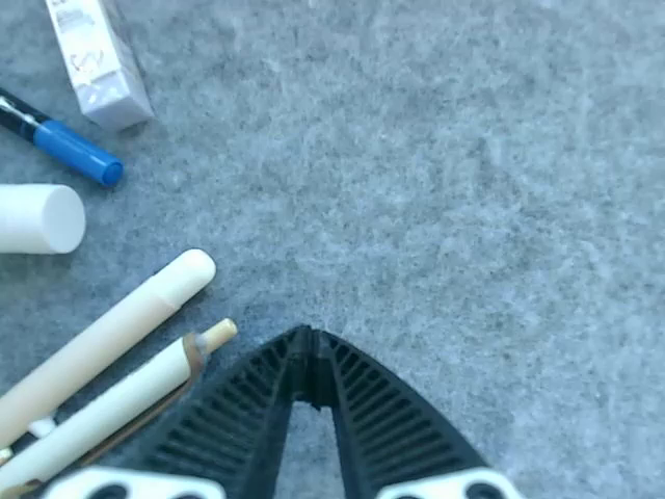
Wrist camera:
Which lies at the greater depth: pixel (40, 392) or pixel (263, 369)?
pixel (40, 392)
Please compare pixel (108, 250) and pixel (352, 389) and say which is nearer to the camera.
pixel (352, 389)
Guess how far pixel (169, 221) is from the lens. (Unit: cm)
14.4 centimeters
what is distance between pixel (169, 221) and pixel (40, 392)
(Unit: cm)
5.9 centimeters
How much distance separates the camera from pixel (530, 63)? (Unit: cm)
14.8 centimeters
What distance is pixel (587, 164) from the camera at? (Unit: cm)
14.4 centimeters
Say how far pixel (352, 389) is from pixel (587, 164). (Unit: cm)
10.1 centimeters
